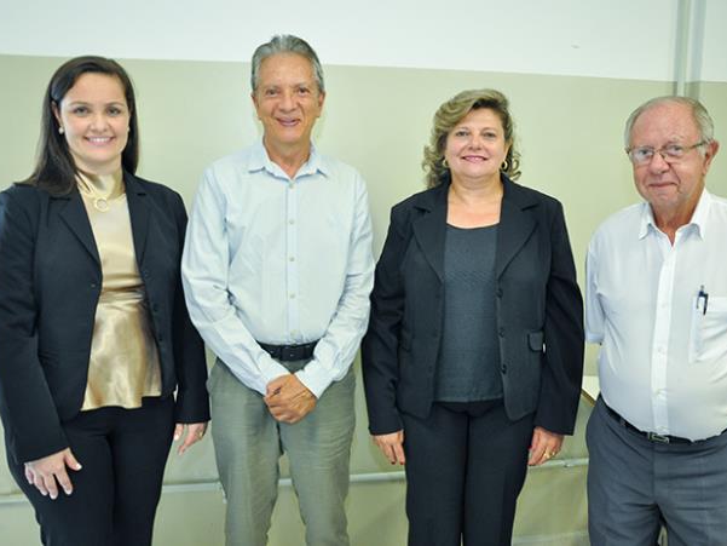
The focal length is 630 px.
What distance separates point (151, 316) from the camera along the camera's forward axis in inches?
65.3

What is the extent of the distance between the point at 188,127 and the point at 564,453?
2055 millimetres

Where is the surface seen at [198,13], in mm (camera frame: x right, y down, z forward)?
(-587, -925, 2278)

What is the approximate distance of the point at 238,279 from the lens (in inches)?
71.1

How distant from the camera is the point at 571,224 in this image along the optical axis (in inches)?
104

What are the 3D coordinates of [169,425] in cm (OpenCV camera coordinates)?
(-53, 42, 174)

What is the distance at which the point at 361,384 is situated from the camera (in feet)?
8.57

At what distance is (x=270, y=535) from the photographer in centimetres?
261

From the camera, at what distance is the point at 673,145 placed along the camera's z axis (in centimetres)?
152

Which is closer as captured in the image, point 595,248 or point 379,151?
point 595,248

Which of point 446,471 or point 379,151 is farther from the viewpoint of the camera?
point 379,151

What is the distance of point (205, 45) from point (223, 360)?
1.19 metres

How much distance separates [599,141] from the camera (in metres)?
2.58

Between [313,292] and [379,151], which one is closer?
[313,292]

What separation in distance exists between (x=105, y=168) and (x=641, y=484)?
161 cm

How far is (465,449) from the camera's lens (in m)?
1.82

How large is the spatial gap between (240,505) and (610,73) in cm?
213

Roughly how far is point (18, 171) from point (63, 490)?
49.1 inches

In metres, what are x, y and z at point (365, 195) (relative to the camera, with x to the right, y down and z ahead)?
(0.01, -0.24, 1.93)

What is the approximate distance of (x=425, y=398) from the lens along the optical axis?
1752 mm

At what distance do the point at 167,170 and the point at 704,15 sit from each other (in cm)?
220
